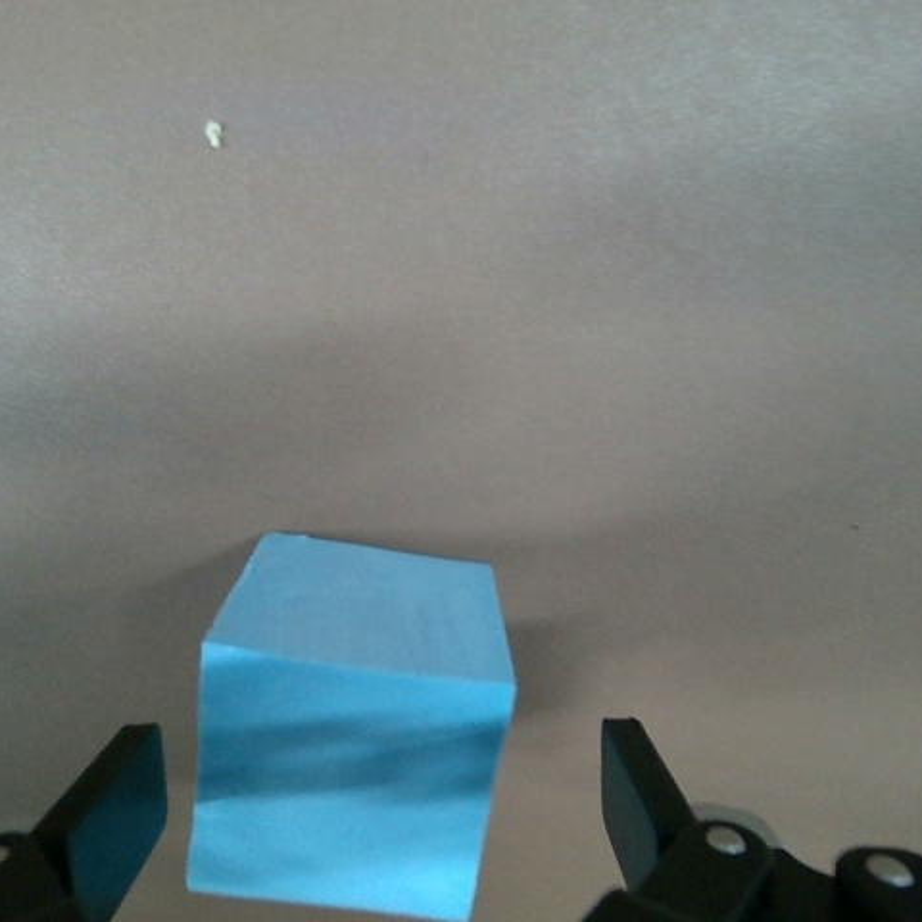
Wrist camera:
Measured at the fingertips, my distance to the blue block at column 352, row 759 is 0.023m.
